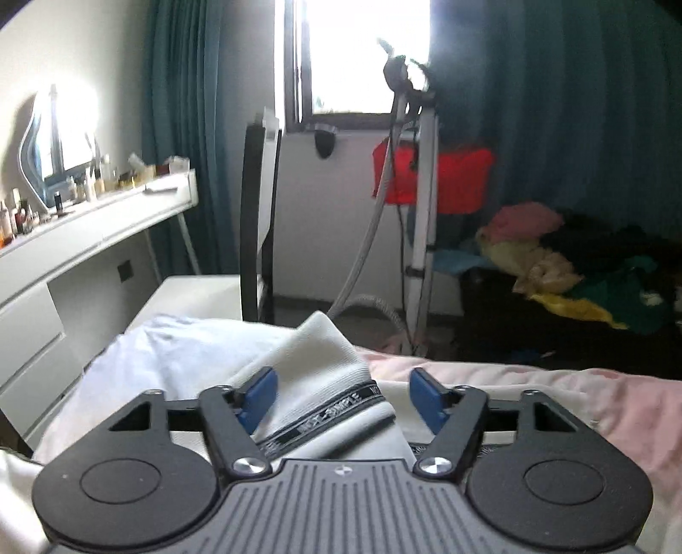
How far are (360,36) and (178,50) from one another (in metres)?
0.870

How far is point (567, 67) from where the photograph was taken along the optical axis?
2.494 feet

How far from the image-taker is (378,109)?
118.7cm

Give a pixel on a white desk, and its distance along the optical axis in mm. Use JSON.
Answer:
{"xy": [98, 230], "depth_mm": 895}

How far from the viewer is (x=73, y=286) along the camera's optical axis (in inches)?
42.14

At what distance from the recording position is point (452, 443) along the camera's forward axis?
0.065 metres

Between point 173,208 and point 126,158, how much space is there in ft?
1.542

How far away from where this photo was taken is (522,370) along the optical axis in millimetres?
291

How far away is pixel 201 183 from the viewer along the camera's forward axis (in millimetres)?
1397

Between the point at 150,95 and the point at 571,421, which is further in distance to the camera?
the point at 150,95

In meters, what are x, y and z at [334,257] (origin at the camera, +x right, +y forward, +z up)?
(-0.032, 1.470, 0.155)

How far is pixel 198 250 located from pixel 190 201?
0.894 ft

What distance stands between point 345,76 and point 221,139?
653 millimetres

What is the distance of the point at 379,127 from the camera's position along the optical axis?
1180mm

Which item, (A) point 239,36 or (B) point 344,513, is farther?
(A) point 239,36

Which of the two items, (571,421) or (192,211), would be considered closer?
(571,421)

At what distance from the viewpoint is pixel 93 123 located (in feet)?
3.335

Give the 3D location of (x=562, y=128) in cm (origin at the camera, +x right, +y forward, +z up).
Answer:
(86.0, 89.5, 63.4)
